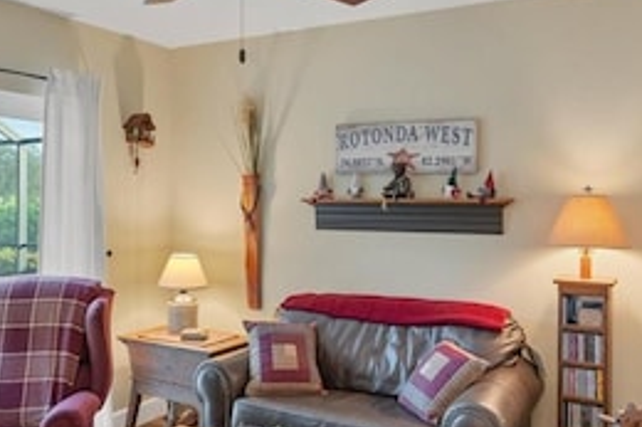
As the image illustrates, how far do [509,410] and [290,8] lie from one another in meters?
2.31

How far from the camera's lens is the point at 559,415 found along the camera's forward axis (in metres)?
2.91

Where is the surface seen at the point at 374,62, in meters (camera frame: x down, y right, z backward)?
(-0.86, 0.30, -3.61)

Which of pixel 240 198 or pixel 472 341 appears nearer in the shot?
pixel 472 341

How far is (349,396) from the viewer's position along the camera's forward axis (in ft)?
10.1

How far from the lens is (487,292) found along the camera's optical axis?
3.32m

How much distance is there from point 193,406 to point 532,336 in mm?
1798

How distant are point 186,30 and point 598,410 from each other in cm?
306

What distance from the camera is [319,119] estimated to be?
3.78 m

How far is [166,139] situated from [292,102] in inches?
39.3

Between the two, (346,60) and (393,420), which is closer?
(393,420)

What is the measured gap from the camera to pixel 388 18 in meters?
3.56

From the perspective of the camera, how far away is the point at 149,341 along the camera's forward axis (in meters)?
3.51

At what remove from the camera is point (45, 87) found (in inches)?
135

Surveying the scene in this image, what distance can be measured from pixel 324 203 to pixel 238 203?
26.5 inches

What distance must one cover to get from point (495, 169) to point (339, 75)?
1.07 m

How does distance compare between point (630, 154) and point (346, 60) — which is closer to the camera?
point (630, 154)

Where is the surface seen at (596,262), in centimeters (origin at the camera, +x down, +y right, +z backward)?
(24, 135, -309)

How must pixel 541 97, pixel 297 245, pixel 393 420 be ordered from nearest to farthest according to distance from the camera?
pixel 393 420 < pixel 541 97 < pixel 297 245

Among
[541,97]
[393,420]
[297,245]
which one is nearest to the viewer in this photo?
[393,420]

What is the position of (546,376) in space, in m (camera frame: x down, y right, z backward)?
(0.82, 1.13, -3.16)

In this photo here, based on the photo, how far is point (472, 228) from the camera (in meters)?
3.32

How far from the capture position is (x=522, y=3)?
3.23 metres
